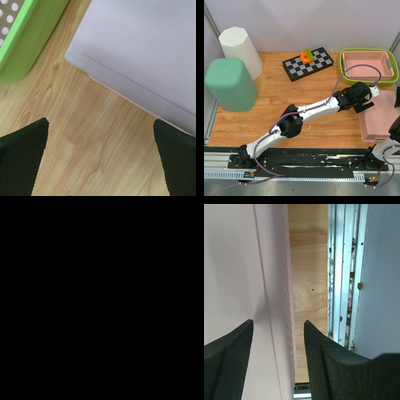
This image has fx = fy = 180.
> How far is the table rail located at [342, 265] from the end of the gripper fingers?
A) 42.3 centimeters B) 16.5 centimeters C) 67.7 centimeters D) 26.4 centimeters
B
